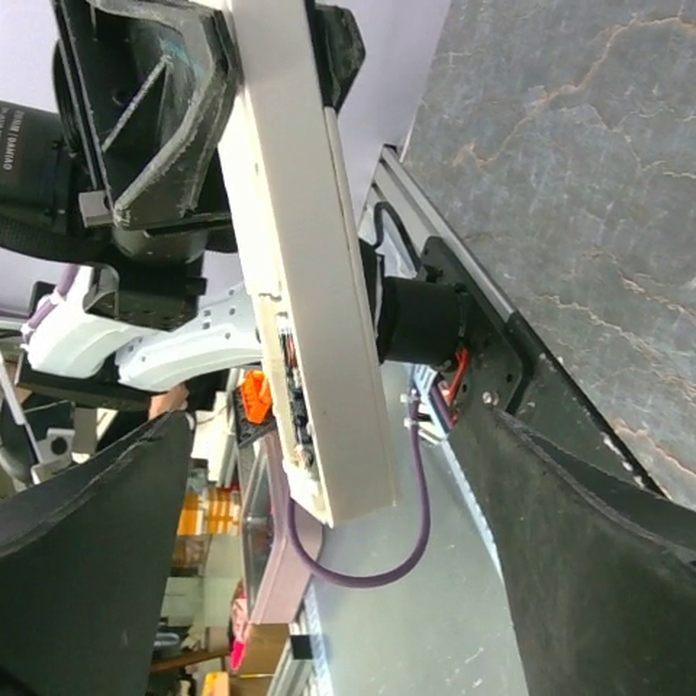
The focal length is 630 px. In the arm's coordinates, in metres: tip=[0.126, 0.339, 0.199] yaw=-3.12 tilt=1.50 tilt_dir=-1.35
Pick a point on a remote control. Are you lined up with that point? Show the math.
Remote control: pixel (303, 261)
Where the gripper would land if lowered vertically: (331, 421)
Gap right in the picture ≈ 0.018 m, ignoring height (the point only appears left of the landing spot because of the viewpoint)
Gap up in the picture ≈ 0.031 m
Picture right, in the arm's axes = (cos(yaw), sin(yaw)) = (cos(-3.12), sin(-3.12)) = (-1.000, -0.022)
Picture up, in the arm's axes = (-sin(yaw), cos(yaw)) = (0.022, -1.000)
Move = gap right · picture right + gap up · picture up = 0.018 · (-1.000, -0.022) + 0.031 · (0.022, -1.000) = (-0.017, -0.031) m
Target = tip + move = (0.126, 0.339) + (-0.017, -0.031) = (0.109, 0.308) m
Length of the move = √((-0.017)² + (-0.031)²) = 0.035 m
Lined up (within 0.02 m)? 0.035 ≥ 0.02, so no
